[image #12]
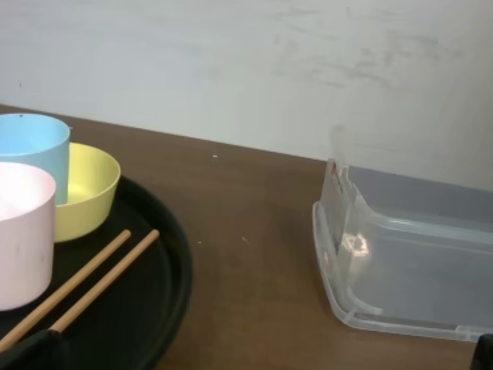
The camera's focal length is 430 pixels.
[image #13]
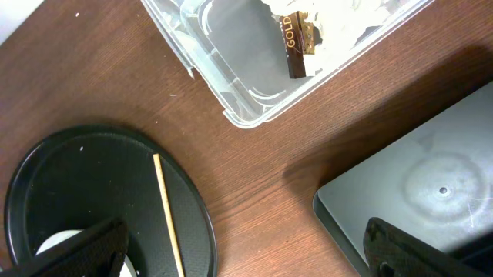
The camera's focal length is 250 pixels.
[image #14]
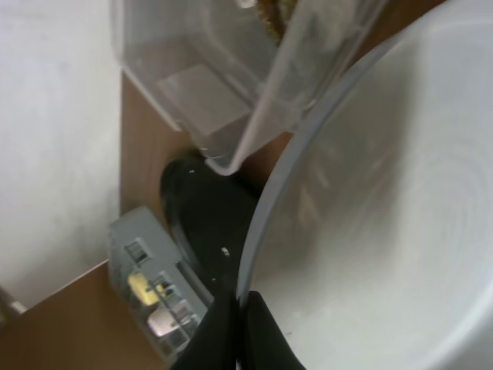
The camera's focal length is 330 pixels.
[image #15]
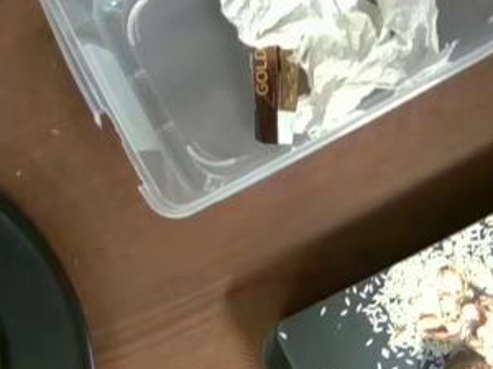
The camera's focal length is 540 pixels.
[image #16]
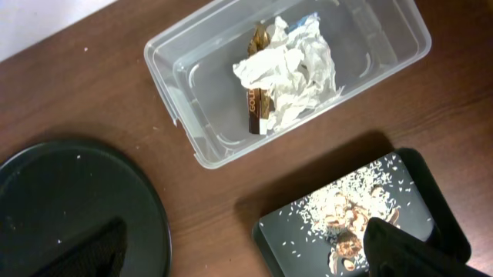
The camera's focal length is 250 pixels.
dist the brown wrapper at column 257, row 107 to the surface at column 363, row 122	17 cm
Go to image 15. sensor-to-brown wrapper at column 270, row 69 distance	37 cm
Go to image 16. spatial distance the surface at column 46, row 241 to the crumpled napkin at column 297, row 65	52 cm
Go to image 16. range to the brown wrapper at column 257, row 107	37 cm
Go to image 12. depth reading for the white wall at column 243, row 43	56 cm
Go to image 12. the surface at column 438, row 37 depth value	54 cm
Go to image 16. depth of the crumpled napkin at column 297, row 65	38 cm
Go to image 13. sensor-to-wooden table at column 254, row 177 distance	33 cm
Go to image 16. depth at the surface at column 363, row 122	40 cm
